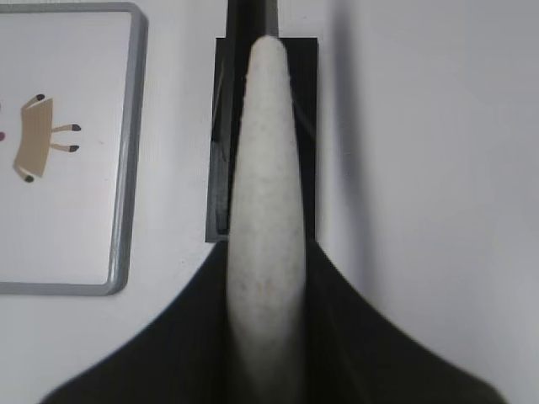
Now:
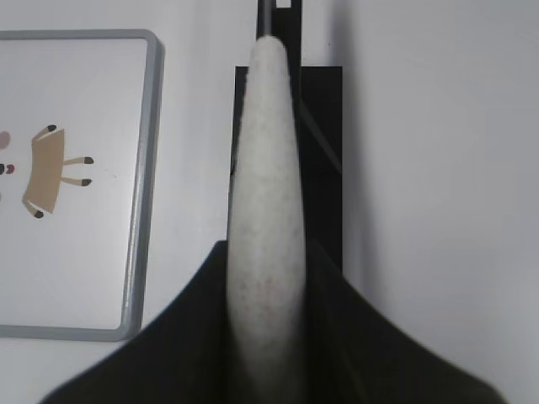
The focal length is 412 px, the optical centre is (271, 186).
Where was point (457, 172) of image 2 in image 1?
[424, 138]
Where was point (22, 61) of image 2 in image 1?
[11, 34]
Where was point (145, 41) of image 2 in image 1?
[129, 14]
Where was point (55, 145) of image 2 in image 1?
[43, 113]
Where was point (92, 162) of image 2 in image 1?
[79, 129]
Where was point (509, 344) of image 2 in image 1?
[468, 297]
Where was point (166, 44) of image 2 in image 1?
[149, 16]
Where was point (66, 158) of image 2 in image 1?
[54, 126]
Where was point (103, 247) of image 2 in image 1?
[90, 209]
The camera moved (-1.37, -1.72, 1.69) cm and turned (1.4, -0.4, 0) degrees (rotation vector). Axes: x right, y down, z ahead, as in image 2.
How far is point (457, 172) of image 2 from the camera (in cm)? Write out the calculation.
Match in image 1: (424, 138)
Lens distortion: small
Without the rotation = (424, 138) rotated by (-1.4, 0.4, 0) degrees = (427, 148)
Disparity in x = 427 - 457 = -30 px
Pixels from centre = 427 - 271 = 156 px
Depth = (focal length × move right - pixels from centre × move ahead) / disparity = (412 × (-1.37) - 156 × 1.69) / (-30) = (-564.44 - 263.64) / (-30) = -828.08 / (-30) = 27.6 cm
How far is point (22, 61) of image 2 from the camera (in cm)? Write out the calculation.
Match in image 1: (11, 34)
Lens distortion: small
Without the rotation = (11, 34) rotated by (-1.4, 0.4, 0) degrees = (17, 46)
Disparity in y = 46 - 61 = -15 px
Pixels from centre = 46 - 186 = -140 px
Depth = (focal length × move down - pixels from centre × move ahead) / disparity = (412 × (-1.72) - (-140) × 1.69) / (-15) = (-708.64 - (-236.6)) / (-15) = -472.04 / (-15) = 31.5 cm
